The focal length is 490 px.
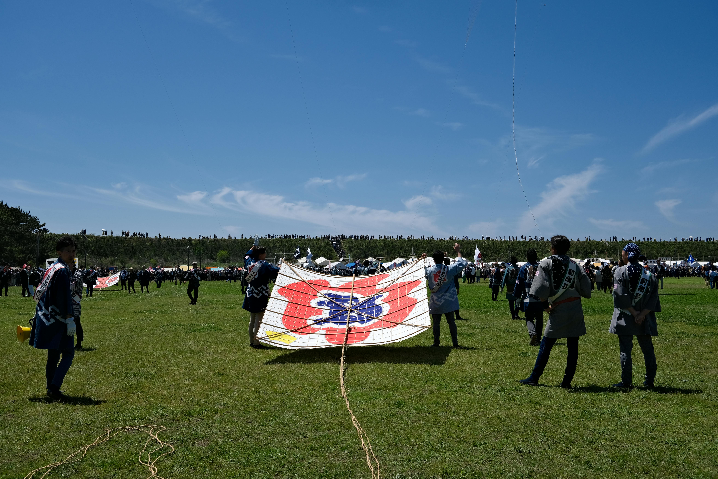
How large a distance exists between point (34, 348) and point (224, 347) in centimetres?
339

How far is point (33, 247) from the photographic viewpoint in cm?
6950

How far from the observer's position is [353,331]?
9.46 metres

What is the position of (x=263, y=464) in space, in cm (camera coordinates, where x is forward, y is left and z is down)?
(416, 81, 191)

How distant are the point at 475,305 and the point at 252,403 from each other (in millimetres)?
15830

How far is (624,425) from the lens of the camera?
499cm

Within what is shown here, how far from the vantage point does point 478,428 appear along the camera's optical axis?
498cm

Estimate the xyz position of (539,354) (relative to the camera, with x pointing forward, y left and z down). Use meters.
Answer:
(6.66, -2.45, 1.56)

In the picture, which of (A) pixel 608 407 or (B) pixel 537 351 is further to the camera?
(B) pixel 537 351

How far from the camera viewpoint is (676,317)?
15.0 metres

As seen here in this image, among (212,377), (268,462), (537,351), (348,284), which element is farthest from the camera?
(348,284)

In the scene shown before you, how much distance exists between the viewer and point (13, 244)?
220ft

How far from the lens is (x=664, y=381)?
22.8 ft

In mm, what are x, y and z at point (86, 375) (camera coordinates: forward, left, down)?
(7668, 4261, 2125)

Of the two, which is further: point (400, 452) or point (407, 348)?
point (407, 348)

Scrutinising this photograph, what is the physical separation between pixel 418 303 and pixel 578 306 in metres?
3.86

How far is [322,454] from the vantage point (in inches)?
172

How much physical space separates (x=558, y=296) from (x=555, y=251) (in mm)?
605

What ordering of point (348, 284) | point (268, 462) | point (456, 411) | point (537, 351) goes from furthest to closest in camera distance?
point (348, 284), point (537, 351), point (456, 411), point (268, 462)

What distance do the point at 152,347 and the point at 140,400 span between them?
439cm

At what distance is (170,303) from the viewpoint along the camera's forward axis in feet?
74.6

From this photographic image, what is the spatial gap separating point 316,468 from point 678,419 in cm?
388

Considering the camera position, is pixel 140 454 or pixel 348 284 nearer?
pixel 140 454
